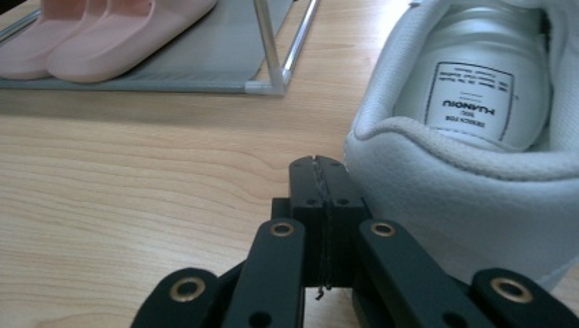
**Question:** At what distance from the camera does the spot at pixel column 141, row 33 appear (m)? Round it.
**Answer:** Approx. 0.31m.

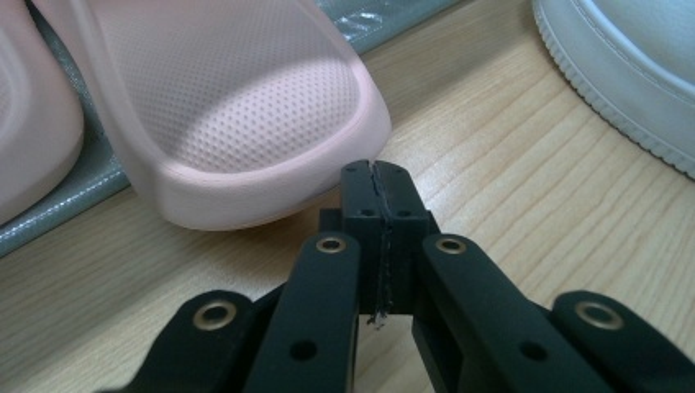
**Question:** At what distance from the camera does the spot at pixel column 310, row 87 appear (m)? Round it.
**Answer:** Approx. 0.09m.

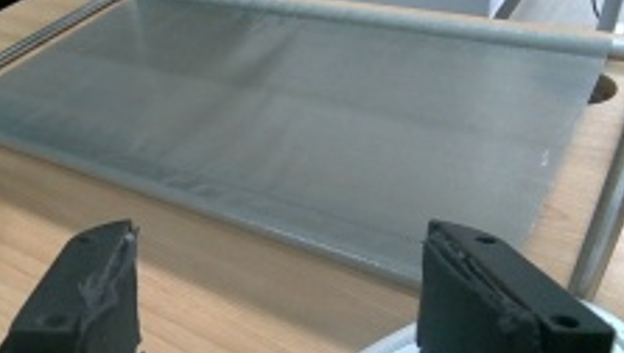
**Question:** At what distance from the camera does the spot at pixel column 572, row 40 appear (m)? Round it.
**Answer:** Approx. 0.46m.

